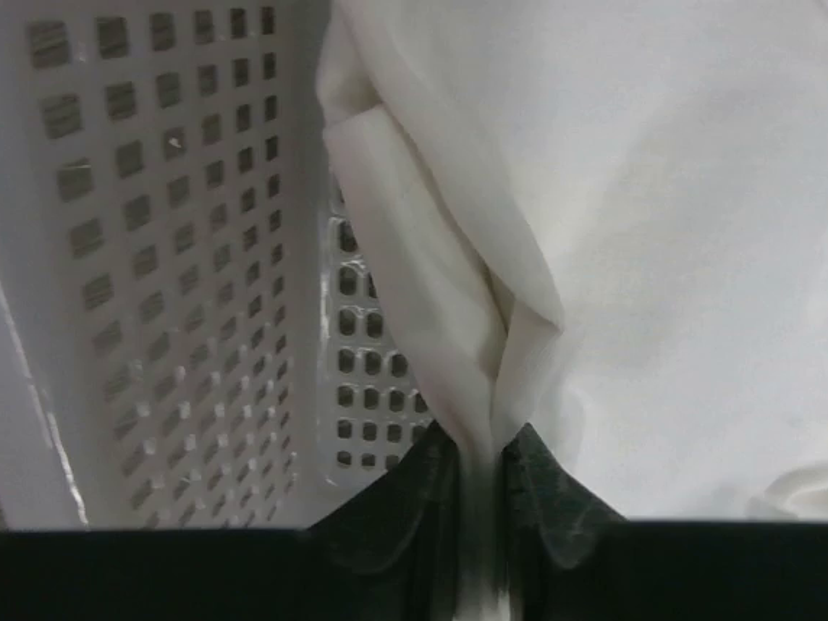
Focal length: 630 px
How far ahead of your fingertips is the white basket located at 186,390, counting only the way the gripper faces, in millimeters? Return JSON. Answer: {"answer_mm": 9}
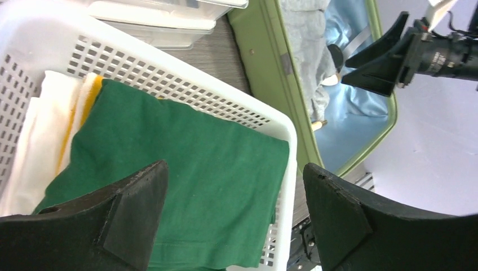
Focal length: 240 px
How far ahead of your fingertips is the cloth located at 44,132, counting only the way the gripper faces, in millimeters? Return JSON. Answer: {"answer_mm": 71}
